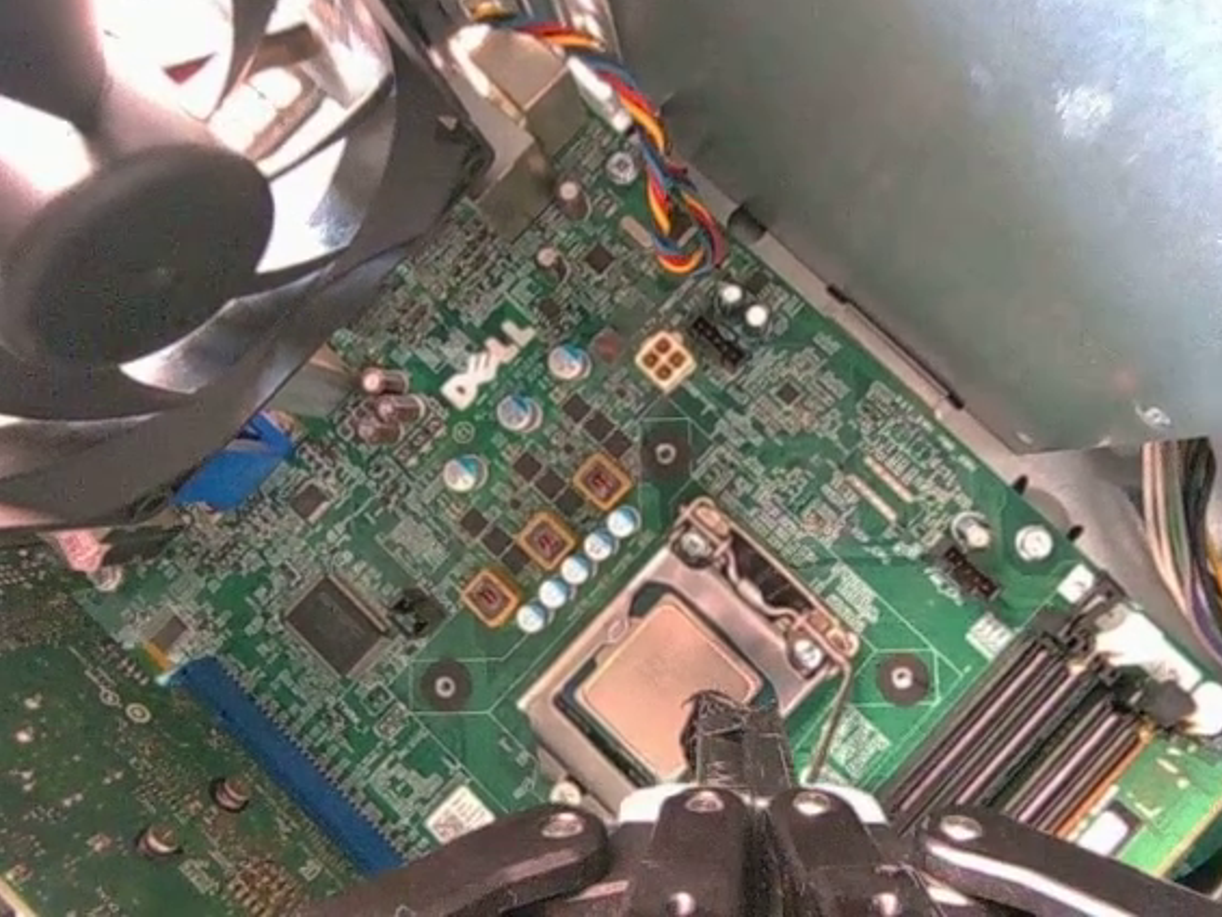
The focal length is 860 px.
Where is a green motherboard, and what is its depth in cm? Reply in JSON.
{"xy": [383, 602], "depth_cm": 20.7}
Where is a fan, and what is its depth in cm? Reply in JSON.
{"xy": [178, 269], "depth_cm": 11.6}
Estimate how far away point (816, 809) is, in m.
0.113
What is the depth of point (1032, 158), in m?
0.105
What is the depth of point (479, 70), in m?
0.188
